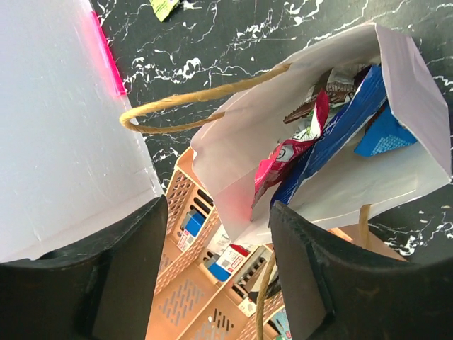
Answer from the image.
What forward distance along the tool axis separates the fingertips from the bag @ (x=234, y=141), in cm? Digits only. 9.7
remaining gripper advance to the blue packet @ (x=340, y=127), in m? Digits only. 0.055
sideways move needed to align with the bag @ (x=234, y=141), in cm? right 1.2
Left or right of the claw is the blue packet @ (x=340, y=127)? right
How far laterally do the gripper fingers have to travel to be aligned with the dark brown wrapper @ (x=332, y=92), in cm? right 8.9
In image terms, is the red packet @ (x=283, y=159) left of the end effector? No.
